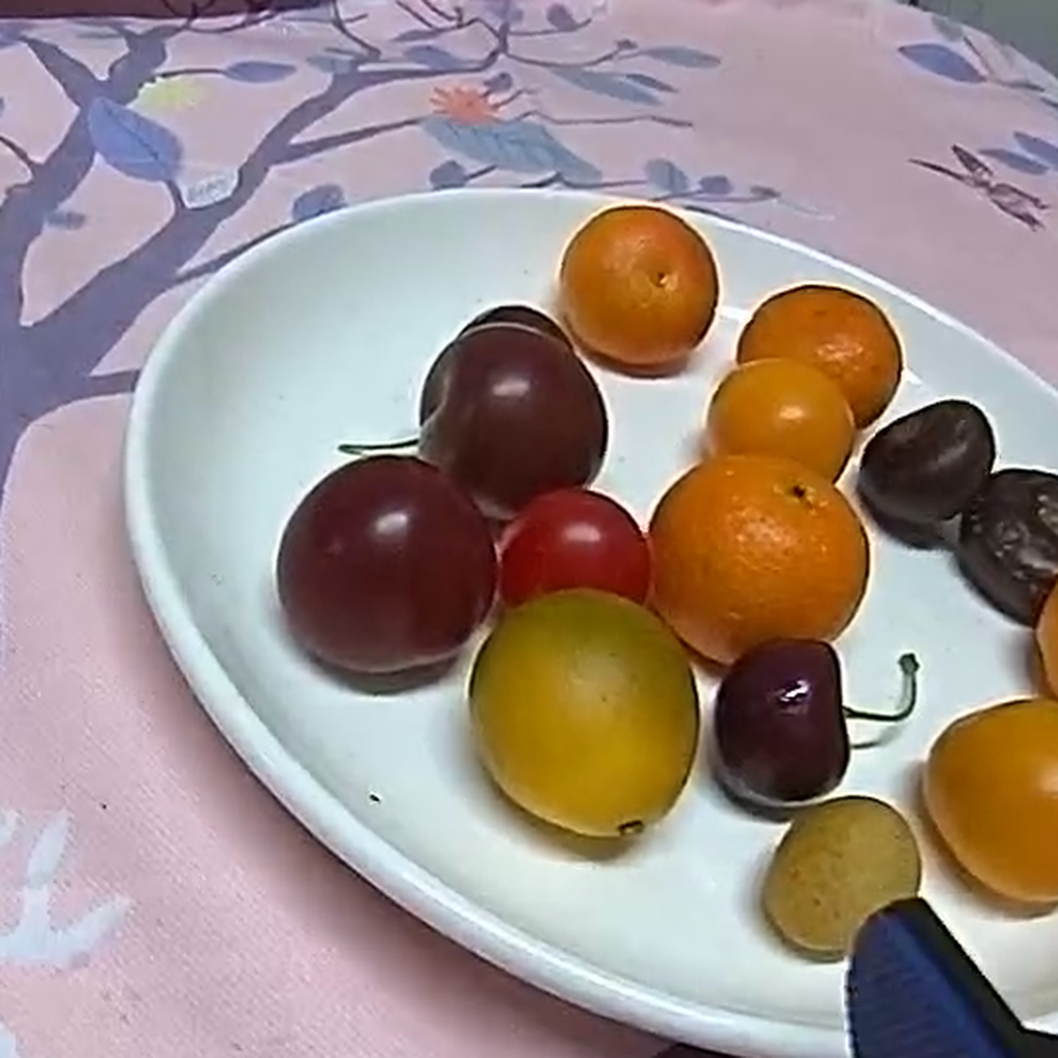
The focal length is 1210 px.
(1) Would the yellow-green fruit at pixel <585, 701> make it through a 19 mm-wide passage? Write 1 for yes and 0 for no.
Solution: 0
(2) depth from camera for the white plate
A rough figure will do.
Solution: 278 mm.
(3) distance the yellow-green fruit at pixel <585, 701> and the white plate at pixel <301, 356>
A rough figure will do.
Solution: 127 mm.
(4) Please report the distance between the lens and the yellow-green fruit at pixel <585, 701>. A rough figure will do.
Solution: 185 mm.
